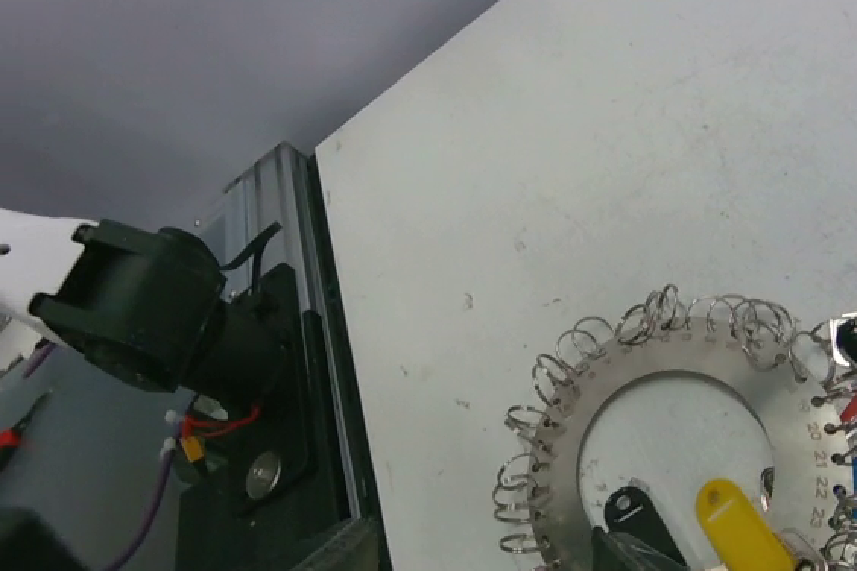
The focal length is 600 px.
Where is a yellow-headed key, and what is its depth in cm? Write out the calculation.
Location: (762, 565)
Endpoints: (722, 560), (769, 528)
Apparent size = √((769 − 722)² + (560 − 528)²) = 57 px
Actual size ≈ 2.0 cm
Depth = focal length × actual size ÷ apparent size = 600 × 2.0 ÷ 57 = 21.1 cm
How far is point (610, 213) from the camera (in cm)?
34.5
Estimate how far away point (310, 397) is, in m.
0.389
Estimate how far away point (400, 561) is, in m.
0.300
